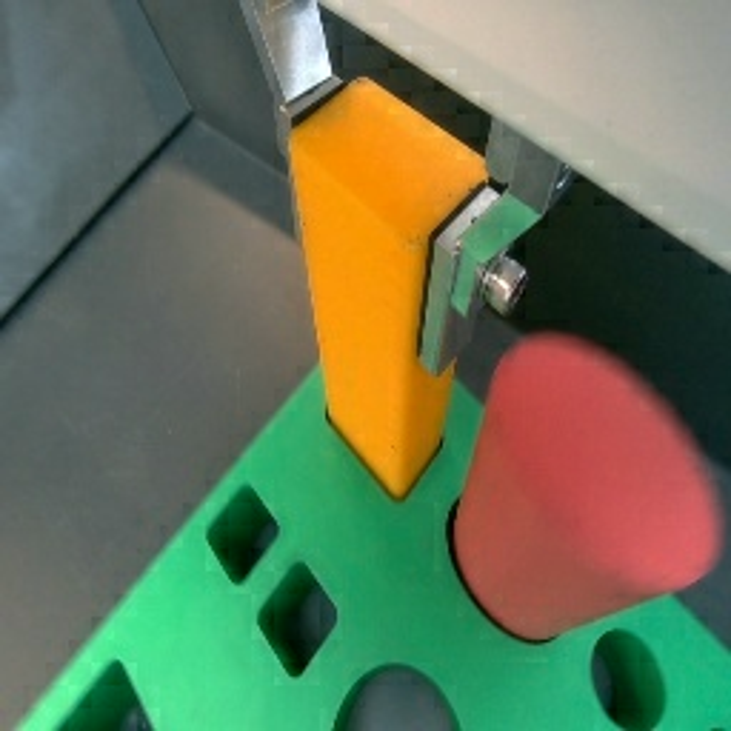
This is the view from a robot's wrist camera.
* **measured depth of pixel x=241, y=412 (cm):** 28.4
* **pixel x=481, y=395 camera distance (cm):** 27.0
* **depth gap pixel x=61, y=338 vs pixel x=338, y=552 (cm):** 11.8
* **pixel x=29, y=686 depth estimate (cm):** 23.8
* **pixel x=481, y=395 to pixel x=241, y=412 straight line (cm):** 15.0
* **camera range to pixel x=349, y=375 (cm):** 17.3
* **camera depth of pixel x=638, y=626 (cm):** 17.7
